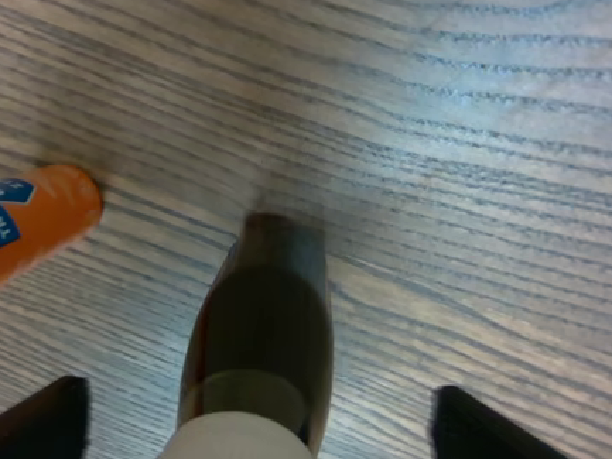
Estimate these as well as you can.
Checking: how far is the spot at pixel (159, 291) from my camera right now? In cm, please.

17

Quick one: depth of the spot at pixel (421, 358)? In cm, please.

17

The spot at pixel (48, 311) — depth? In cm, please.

17

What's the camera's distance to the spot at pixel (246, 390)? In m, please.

0.08

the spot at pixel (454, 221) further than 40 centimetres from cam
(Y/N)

N

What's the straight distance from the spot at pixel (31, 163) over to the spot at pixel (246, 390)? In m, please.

0.13

